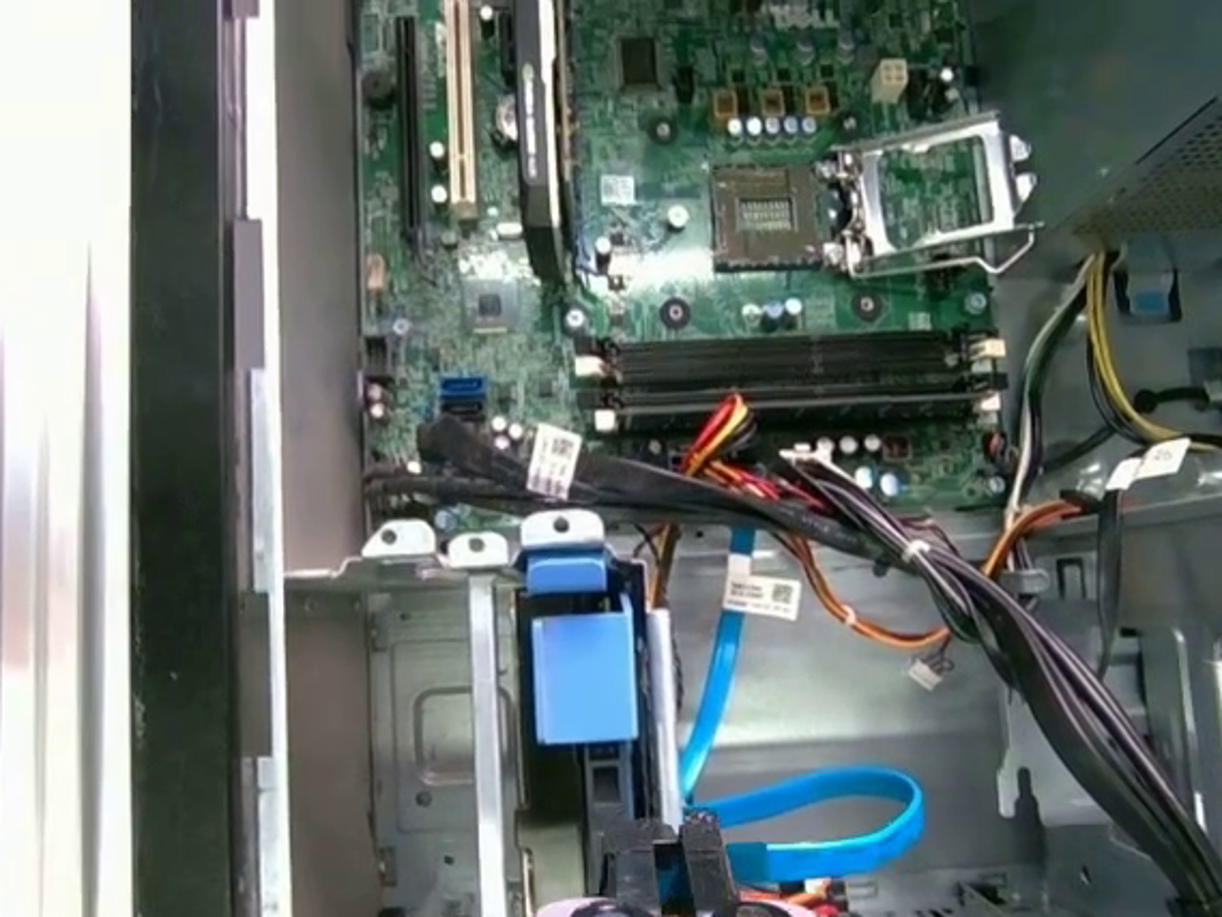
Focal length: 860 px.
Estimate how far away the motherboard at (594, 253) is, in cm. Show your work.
Actual size ≈ 23.5 cm
Endpoints: (364, 253), (971, 253)
Size in the image = 971 − 364 = 607 px
Distance from the camera = focal length × actual size ÷ size in the image = 860 × 23.5 ÷ 607 = 33.3 cm
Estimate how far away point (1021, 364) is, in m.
0.337
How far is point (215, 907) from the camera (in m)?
0.155
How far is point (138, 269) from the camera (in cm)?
16.6
